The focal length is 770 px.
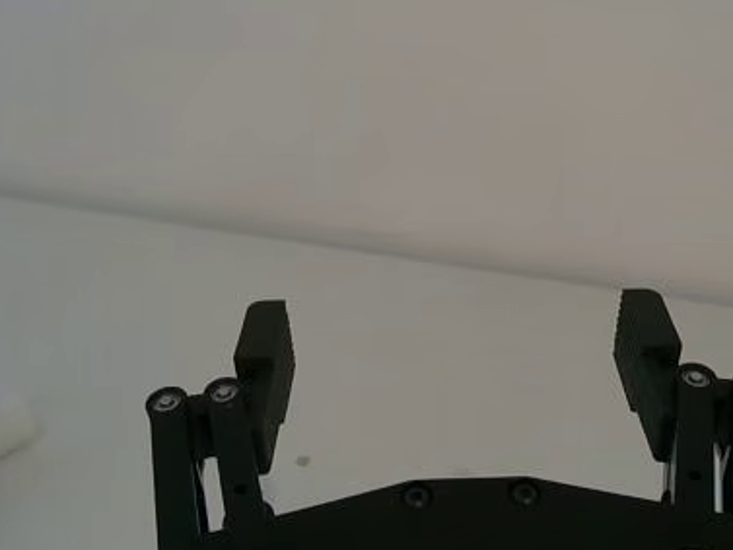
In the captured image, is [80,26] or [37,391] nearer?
[37,391]

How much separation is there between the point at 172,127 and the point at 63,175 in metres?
0.10

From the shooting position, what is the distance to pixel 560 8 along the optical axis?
0.36 m

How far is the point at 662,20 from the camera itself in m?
0.35

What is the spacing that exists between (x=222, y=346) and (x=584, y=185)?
205mm

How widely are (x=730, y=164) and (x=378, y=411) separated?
21.7cm

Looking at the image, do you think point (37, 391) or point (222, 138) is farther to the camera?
point (222, 138)

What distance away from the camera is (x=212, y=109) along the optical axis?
1.512 feet

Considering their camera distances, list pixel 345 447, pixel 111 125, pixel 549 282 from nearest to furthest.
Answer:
pixel 345 447 → pixel 549 282 → pixel 111 125

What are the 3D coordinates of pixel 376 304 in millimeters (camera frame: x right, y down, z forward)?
(5, 14, 386)

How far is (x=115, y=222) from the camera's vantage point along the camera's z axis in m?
0.47

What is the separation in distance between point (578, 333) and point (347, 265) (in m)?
0.13

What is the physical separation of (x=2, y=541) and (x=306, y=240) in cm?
25.1

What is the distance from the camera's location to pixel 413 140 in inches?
16.71

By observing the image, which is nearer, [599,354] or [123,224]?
[599,354]

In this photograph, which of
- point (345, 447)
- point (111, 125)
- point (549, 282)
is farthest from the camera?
point (111, 125)

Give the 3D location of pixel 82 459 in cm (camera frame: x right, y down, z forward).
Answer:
(-11.0, 7.2, 31.0)

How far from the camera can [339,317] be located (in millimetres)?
378

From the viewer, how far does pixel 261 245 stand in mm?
443

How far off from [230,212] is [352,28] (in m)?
0.15

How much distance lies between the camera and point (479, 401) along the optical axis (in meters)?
0.33

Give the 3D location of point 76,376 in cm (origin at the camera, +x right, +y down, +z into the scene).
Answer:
(-12.7, 4.4, 35.1)

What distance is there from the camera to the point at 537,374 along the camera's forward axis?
1.123 feet
